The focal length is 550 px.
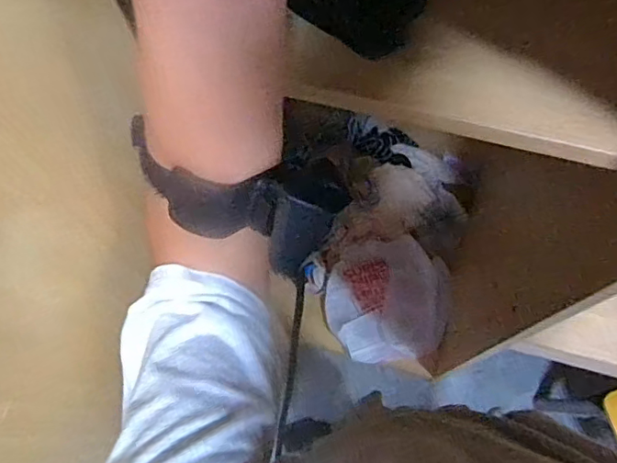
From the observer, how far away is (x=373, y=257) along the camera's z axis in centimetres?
135.2

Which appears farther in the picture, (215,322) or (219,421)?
(215,322)

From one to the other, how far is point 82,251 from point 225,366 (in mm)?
106

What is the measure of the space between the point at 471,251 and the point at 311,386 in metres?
0.523

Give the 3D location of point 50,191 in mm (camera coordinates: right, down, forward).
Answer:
(-124, -19, 268)

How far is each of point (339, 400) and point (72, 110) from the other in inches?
49.19

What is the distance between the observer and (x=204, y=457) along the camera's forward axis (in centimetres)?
24.4

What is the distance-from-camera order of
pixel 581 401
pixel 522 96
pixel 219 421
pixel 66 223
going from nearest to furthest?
pixel 219 421 < pixel 66 223 < pixel 522 96 < pixel 581 401

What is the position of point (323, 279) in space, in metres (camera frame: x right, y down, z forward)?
(0.039, 0.122, 1.386)

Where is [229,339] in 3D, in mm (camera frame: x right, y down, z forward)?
(-43, 60, 306)

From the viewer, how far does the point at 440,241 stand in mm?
1348

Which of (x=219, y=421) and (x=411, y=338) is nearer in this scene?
(x=219, y=421)

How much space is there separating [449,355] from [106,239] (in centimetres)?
113.1

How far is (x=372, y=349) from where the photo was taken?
134.9 cm

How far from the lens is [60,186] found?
10.80 inches

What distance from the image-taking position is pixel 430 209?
4.395 feet

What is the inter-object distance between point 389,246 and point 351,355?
28.4 cm

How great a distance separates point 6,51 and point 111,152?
0.306 feet

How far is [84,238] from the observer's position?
310mm

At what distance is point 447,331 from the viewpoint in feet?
4.317

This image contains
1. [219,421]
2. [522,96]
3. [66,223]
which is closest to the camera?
[219,421]

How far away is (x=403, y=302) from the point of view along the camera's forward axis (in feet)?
4.406

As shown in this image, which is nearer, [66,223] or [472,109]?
[66,223]
